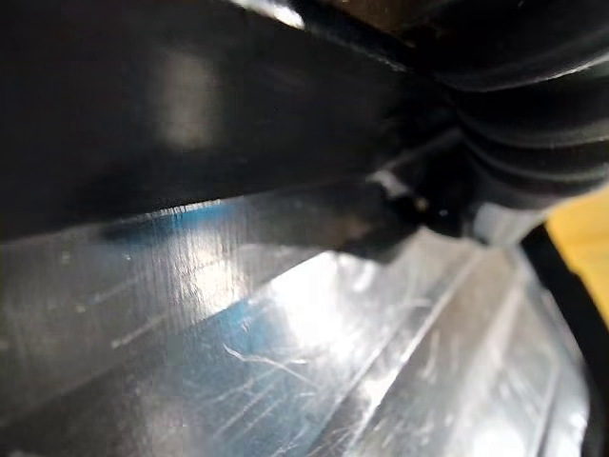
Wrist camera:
which nearer the surface at (309, 149) vs the surface at (68, 361)	surface at (68, 361)
depth at the surface at (172, 331) (metres)	0.064
distance from the surface at (188, 314) to the surface at (68, 361) (metres)	0.022
direct distance the surface at (246, 224)–the surface at (235, 163) (metres)	0.017
